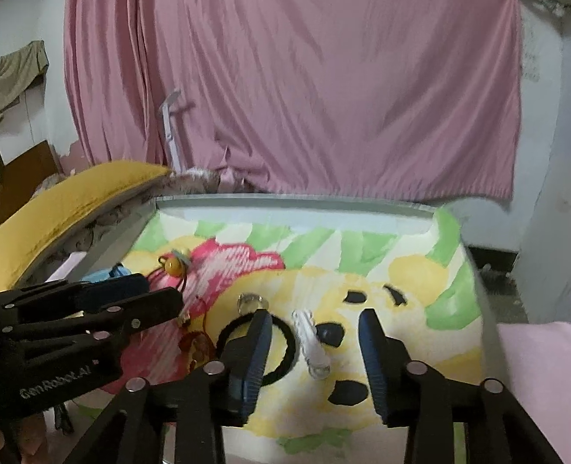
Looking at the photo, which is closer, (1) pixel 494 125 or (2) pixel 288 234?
(2) pixel 288 234

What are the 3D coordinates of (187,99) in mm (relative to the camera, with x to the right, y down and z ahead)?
(-483, -638, 1121)

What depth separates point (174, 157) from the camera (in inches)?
46.70

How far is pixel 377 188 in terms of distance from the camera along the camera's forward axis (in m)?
1.059

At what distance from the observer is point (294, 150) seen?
1105 millimetres

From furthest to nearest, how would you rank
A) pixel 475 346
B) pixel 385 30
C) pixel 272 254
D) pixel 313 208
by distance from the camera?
pixel 385 30, pixel 313 208, pixel 272 254, pixel 475 346

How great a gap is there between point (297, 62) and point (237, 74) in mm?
263

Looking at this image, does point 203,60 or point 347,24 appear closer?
point 347,24

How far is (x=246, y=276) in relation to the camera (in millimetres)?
228

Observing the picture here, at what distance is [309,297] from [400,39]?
963 millimetres

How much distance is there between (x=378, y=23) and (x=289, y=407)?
41.68 inches

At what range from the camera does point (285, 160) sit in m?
1.140

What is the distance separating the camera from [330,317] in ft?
0.588

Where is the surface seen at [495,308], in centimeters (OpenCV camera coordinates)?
(93.5, 33.3, 89.7)

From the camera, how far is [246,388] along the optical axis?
7.0 centimetres

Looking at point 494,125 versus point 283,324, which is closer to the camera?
point 283,324

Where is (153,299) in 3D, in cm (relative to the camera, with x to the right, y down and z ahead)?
(-7.2, 3.5, 12.9)

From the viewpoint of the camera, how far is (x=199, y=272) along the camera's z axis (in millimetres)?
237

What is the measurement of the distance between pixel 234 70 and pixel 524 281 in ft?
5.306

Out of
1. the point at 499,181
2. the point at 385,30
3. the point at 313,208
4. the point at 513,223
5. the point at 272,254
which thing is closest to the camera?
the point at 272,254

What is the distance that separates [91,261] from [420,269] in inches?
12.80

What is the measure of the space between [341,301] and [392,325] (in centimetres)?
4.2

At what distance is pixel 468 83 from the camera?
2.251ft
